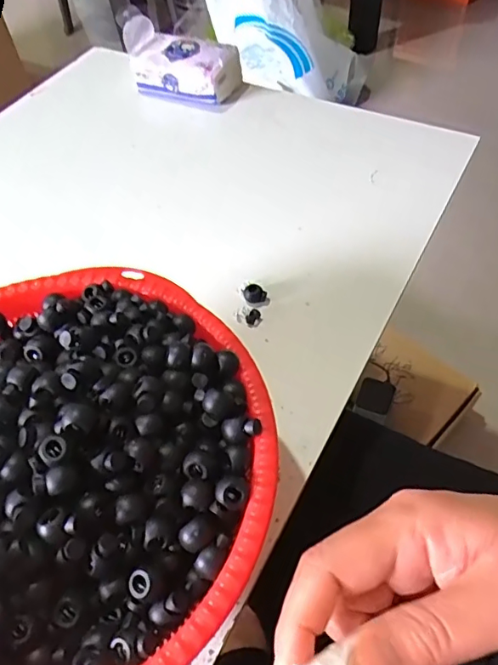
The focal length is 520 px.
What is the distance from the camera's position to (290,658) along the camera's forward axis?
0.165 meters

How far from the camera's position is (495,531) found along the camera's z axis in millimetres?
175

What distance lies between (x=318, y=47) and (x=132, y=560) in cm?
126.9

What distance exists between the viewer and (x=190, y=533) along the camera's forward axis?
0.232 m

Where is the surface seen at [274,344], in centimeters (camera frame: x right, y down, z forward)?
(1.9, 0.9, 39.4)

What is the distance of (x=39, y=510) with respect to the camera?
22.1cm

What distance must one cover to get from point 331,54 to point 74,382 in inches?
49.16

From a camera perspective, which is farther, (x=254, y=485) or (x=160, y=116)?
(x=160, y=116)

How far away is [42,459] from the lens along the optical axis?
22.8 centimetres

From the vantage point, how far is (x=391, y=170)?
565 mm

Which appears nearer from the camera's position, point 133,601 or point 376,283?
point 133,601

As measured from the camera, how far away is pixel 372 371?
0.841 metres

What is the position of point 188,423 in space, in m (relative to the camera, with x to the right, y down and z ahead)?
(-0.030, 0.046, 0.261)

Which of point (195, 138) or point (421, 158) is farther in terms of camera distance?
point (195, 138)

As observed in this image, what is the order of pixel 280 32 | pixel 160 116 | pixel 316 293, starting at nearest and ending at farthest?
pixel 316 293 < pixel 160 116 < pixel 280 32

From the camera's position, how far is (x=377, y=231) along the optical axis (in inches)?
25.06

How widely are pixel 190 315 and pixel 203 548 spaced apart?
0.422 ft

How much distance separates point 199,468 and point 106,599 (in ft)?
0.223

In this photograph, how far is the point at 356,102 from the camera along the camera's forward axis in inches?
55.87

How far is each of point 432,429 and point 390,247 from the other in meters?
0.340

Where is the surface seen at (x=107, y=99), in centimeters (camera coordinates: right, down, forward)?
(-16.6, -27.3, 61.1)

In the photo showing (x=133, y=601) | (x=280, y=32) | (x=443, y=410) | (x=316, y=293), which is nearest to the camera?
(x=133, y=601)

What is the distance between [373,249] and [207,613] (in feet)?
1.748
